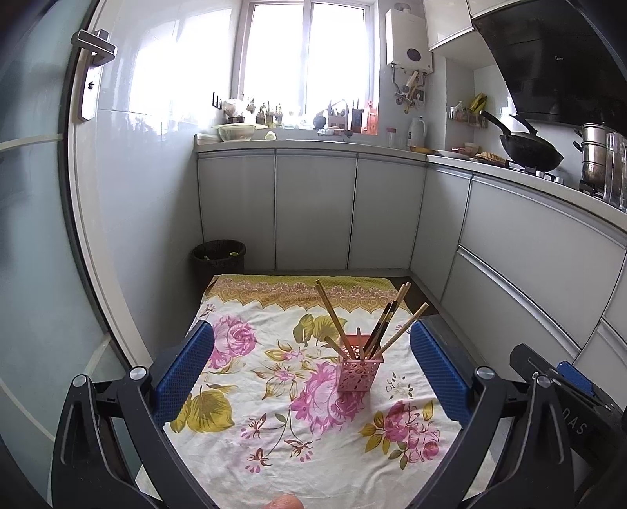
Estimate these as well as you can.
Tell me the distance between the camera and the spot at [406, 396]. Looks like 40.7 cm.
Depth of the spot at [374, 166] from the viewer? Close to 114.6 cm.
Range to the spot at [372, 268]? About 140.6 cm.
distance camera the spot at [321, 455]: Looks like 29.8 cm.
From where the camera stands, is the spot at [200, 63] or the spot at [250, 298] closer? The spot at [250, 298].
